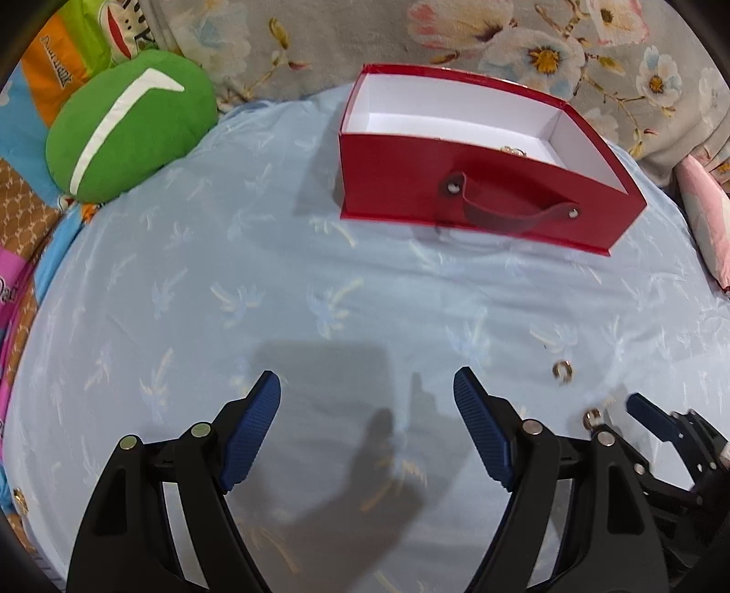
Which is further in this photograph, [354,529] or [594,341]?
[594,341]

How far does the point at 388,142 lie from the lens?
18.9 centimetres

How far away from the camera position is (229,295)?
211mm

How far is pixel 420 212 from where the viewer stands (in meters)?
0.250

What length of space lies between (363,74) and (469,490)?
0.447m

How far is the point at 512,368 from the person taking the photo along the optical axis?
17.8 cm

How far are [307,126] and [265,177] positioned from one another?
0.426 feet

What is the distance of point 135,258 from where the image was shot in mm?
237

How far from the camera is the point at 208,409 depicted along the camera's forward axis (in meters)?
0.159

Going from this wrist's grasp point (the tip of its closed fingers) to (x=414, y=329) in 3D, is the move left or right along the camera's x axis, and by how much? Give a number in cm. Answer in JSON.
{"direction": "right", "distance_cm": 3.6}

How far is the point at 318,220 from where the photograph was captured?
10.23 inches

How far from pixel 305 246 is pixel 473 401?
192 mm

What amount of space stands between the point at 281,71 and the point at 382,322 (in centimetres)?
49.8

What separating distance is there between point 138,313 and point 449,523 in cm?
29.8

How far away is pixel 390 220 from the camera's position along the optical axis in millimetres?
259

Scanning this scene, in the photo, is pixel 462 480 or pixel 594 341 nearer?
pixel 462 480

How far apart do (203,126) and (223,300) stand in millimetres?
426

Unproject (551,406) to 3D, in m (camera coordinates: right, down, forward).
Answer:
(0.135, 0.080, 0.159)

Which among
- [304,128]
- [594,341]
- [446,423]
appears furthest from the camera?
[304,128]

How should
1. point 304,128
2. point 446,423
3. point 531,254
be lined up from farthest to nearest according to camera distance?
point 304,128
point 531,254
point 446,423

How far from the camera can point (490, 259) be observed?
23.4 cm

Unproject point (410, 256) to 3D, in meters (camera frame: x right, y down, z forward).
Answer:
(0.039, -0.033, 0.234)

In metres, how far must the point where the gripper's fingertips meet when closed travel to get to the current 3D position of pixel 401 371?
0.056

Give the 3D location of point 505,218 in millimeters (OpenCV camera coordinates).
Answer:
(110, -60, 193)

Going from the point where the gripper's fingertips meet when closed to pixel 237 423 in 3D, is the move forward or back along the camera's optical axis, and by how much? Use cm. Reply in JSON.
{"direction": "back", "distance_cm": 5.6}

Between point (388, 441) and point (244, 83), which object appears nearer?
point (388, 441)

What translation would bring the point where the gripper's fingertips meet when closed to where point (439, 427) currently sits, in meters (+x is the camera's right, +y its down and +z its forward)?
(0.047, 0.047, 0.027)
